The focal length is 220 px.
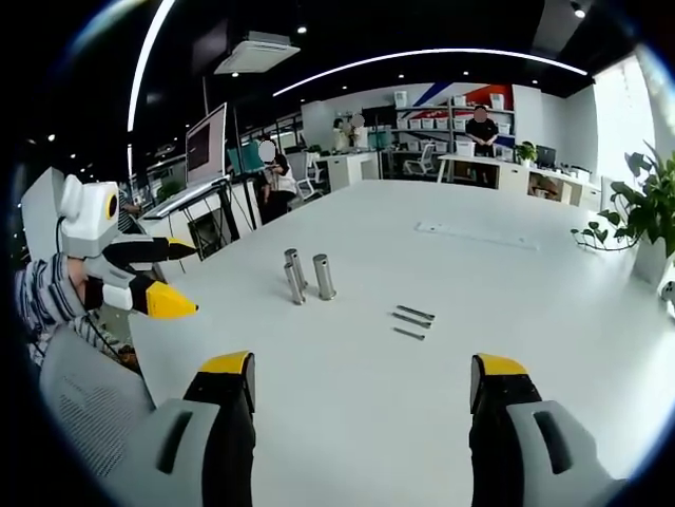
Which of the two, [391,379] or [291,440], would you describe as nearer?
[291,440]

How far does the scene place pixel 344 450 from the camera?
0.133 m

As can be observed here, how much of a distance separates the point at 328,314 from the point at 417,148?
5.360m

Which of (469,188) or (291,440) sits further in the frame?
(469,188)

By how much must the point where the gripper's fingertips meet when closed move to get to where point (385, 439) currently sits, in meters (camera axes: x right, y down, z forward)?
(0.024, 0.088, 0.013)

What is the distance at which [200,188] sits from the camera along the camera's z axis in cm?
49.3

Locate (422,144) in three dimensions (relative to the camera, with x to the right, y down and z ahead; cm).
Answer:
(165.8, -266.9, 452.0)

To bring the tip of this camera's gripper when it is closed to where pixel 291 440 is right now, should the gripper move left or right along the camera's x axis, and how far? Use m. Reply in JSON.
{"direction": "left", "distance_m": 0.056}

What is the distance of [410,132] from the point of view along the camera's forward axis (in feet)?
15.086

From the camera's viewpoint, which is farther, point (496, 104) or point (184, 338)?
point (496, 104)

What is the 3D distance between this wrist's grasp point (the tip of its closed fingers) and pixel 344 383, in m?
0.093

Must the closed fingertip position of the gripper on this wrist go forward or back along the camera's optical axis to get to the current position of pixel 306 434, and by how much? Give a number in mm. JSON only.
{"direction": "forward", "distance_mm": 22}

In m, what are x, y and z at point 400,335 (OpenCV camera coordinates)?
(0.057, 0.088, 0.243)

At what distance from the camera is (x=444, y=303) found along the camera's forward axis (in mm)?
278

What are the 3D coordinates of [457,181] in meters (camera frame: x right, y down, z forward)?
(1.940, -1.423, 3.583)

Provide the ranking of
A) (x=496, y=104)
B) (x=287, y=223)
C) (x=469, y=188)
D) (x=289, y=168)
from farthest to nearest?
(x=496, y=104), (x=289, y=168), (x=469, y=188), (x=287, y=223)

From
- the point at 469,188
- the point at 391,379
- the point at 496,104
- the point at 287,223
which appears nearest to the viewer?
the point at 391,379

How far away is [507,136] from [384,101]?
3.058 metres

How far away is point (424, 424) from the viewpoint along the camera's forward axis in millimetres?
146

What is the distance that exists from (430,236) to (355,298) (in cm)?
25.0

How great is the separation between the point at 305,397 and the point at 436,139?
539.4 cm

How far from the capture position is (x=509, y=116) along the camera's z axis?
3.187 metres

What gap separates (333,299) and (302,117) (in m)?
6.430

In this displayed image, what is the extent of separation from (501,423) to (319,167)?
4.151m

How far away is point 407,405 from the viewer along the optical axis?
0.544 feet

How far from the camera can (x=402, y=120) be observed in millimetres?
4618

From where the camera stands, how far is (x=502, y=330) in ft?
0.714
